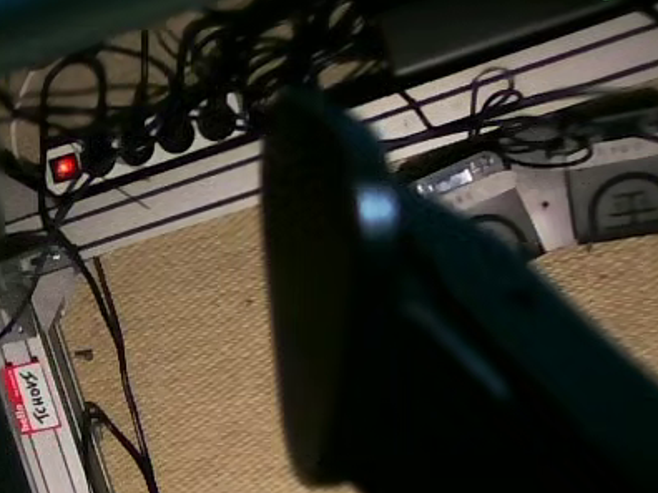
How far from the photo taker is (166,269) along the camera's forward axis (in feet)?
3.046

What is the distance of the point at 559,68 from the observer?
0.816 m

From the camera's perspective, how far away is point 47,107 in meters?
0.860

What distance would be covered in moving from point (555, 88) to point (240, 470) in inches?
18.93

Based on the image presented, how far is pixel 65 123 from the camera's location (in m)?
0.863

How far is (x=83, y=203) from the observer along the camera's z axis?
0.872 metres

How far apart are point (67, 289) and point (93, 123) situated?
168mm

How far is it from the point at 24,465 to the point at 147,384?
0.506 feet

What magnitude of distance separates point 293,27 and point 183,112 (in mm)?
129

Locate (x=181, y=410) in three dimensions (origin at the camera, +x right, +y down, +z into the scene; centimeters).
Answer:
(-15.6, 17.3, 95.5)

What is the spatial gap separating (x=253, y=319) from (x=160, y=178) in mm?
176

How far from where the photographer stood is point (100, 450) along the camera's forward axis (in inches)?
37.71

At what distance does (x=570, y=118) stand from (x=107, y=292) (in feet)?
1.538

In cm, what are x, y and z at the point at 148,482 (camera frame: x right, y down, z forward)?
(-19.5, 25.4, 97.3)

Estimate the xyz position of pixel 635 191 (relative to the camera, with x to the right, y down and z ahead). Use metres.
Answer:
(0.250, -0.048, 0.853)

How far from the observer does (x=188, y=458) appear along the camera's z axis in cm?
96.4

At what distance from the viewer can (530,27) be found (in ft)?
2.597

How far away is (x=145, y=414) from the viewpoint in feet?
3.148
